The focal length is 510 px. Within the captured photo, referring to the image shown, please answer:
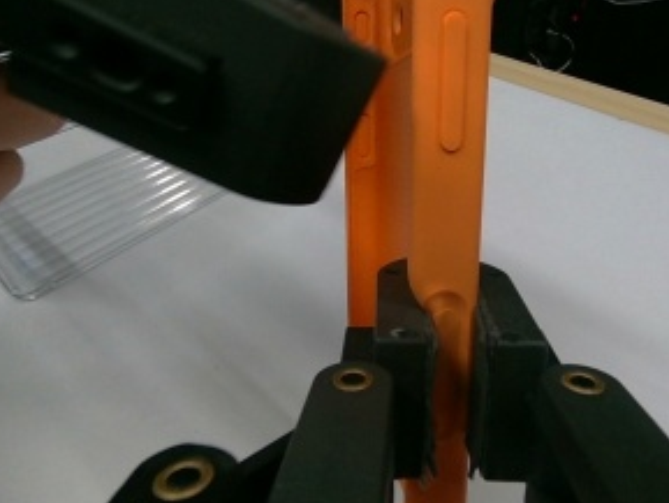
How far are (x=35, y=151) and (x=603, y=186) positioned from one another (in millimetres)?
369

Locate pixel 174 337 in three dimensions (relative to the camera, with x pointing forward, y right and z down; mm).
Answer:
(234, -71, 39)

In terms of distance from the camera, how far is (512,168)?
0.316 m

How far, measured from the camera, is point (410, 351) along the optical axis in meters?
0.073

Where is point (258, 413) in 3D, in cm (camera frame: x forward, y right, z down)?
(20.2, -3.0, 6.4)

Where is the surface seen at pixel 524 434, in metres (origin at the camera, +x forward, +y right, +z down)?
(0.073, 0.029, 0.028)

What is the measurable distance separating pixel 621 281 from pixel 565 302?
0.035 m

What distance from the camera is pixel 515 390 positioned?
72mm

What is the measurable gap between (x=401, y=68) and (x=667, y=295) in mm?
206

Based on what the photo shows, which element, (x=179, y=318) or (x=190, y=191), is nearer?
(x=179, y=318)

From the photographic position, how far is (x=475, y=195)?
7.7 centimetres

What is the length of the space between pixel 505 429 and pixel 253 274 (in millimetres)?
198

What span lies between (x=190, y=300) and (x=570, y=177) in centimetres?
23.6

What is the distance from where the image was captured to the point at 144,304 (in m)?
0.250

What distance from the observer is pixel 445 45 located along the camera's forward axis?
0.235 ft

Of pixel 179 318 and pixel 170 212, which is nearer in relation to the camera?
pixel 179 318

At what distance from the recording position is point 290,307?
242 mm

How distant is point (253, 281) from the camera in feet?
0.839

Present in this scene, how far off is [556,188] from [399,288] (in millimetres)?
248

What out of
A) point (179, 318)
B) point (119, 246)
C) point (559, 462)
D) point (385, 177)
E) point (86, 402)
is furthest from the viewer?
point (119, 246)

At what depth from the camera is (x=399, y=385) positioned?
0.242 ft

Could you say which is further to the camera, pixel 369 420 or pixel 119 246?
pixel 119 246

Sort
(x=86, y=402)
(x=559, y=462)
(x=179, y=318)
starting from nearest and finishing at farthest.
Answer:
(x=559, y=462) < (x=86, y=402) < (x=179, y=318)
